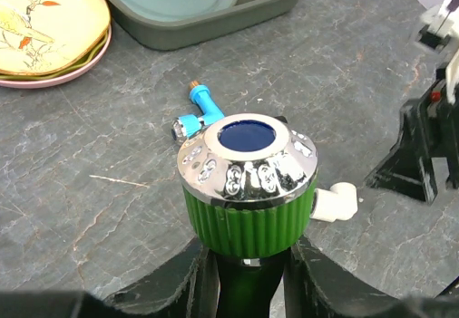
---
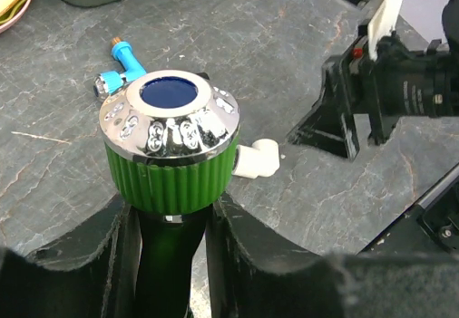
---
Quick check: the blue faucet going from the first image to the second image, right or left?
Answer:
left
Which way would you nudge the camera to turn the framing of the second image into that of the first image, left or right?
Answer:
left
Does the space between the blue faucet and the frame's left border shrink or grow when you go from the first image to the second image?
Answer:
shrink
